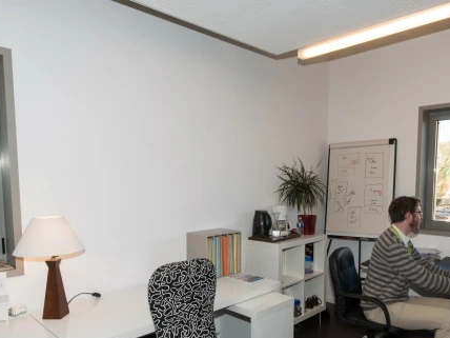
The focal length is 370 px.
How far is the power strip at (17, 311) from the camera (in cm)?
212.2
